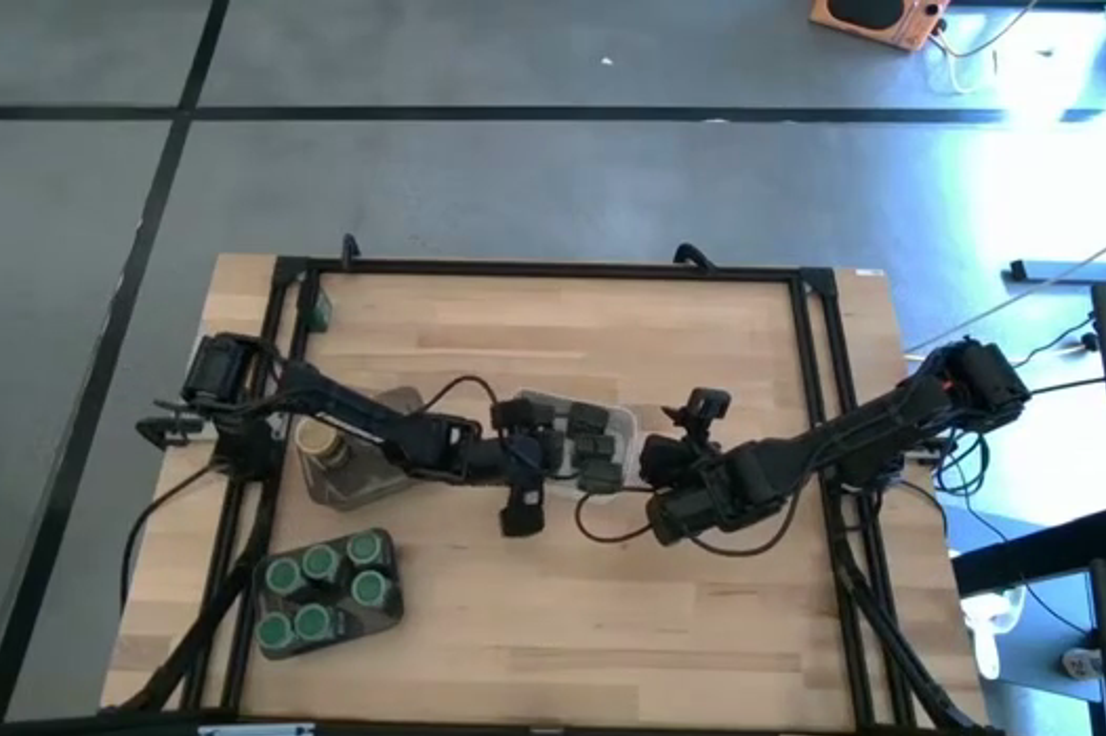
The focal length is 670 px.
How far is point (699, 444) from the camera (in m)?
0.862
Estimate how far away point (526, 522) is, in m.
0.909
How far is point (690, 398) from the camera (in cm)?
85.8
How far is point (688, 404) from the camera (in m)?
0.861
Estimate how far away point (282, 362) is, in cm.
70.9
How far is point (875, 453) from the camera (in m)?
0.887
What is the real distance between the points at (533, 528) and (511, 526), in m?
0.035
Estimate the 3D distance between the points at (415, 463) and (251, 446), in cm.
26.7
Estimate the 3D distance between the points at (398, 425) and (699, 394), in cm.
37.4
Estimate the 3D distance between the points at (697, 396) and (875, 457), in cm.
26.4
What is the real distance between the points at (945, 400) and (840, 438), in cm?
10.3
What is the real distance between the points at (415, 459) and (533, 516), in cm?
20.4
